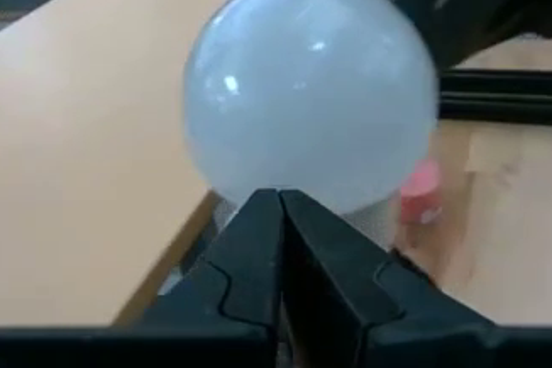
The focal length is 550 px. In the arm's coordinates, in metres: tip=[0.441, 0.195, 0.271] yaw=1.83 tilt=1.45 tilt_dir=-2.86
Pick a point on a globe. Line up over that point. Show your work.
Globe: pixel (280, 173)
Going straight down, the gripper lands: below the image
Gap right in the image ≈ 0.000 m
Gap up in the image ≈ 0.016 m
Image right, in the arm's axes = (cos(yaw), sin(yaw)) = (cos(1.83), sin(1.83)) = (-0.256, 0.967)
Image up, in the arm's axes = (-sin(yaw), cos(yaw)) = (-0.967, -0.256)
Move = gap right × image right + gap up × image up = 0.000 × (-0.256, 0.967) + 0.016 × (-0.967, -0.256) = (-0.015, -0.004) m
Target = tip + move = (0.441, 0.195) + (-0.015, -0.004) = (0.426, 0.191) m
Length of the move = √((-0.015)² + (-0.004)²) = 0.016 m
Lined up before the move (within 0.02 m)? 0.016 < 0.02, so yes
